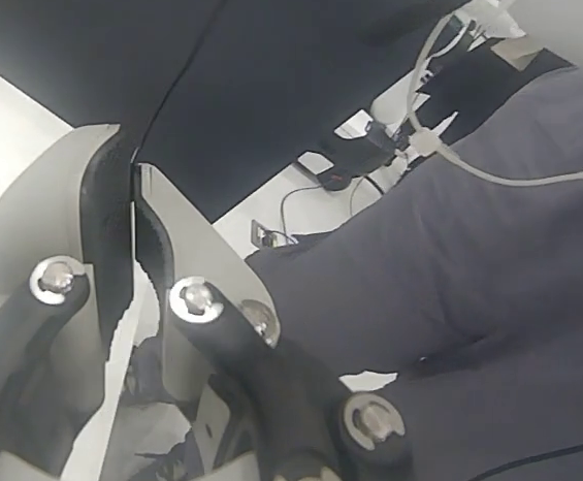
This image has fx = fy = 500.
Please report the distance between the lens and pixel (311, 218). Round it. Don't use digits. two hundred thirty-one centimetres
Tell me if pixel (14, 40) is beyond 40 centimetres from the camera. yes
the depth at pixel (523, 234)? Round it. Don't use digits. fifty-six centimetres
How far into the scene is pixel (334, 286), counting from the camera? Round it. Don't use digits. sixty-eight centimetres
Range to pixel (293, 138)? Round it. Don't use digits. seventy-five centimetres
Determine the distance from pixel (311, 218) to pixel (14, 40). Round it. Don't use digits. one hundred seventy-eight centimetres
